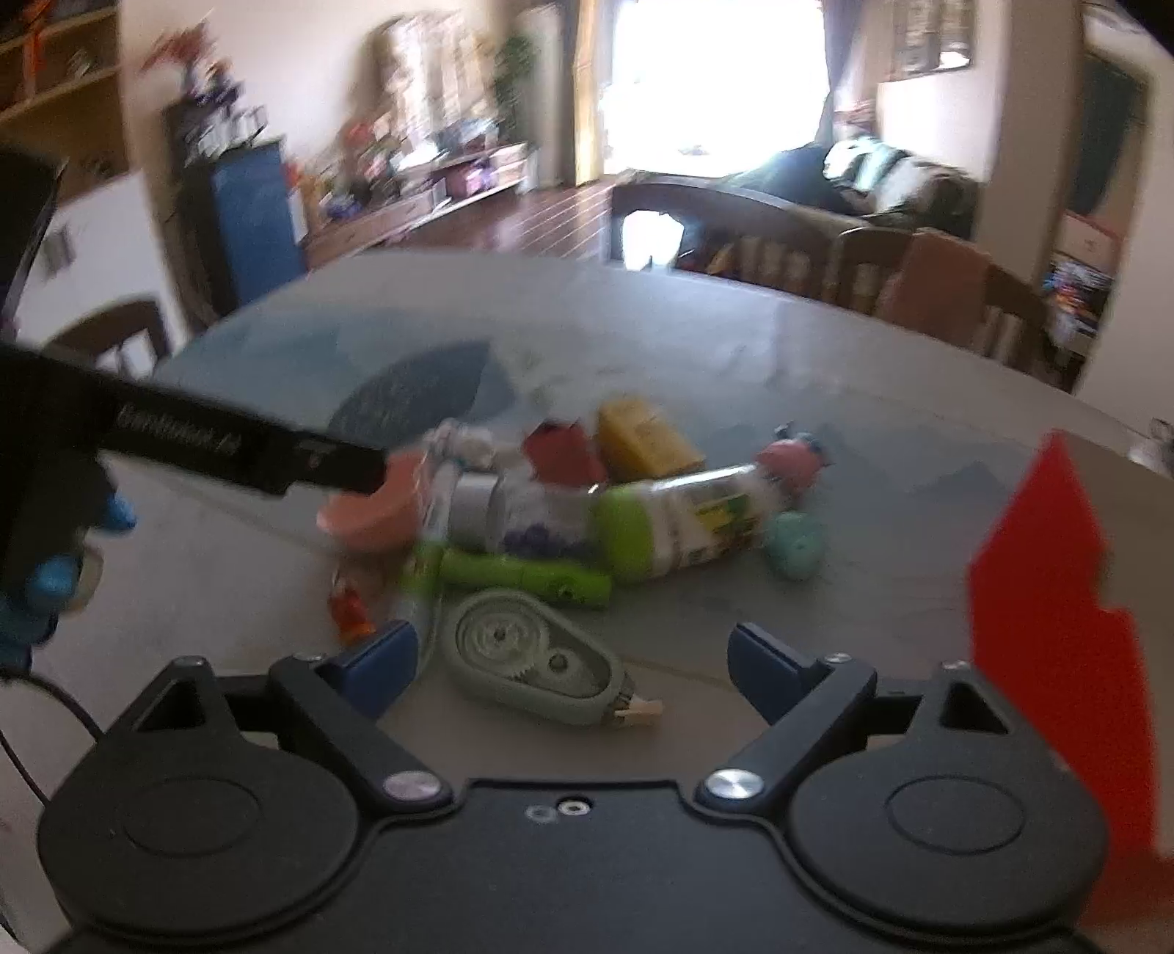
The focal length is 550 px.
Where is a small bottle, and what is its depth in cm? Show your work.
Position in the image: (654, 528)
Edge pixels: (683, 477), (703, 562)
Size in pixels = √((703 − 683)² + (562 − 477)²) = 87 px
Actual size ≈ 4.0 cm
Distance = focal length × actual size ÷ size in pixels = 550 × 4.0 ÷ 87 = 25.3 cm
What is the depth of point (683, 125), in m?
3.703
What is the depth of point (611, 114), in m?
3.850
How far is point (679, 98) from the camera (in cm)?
356.0
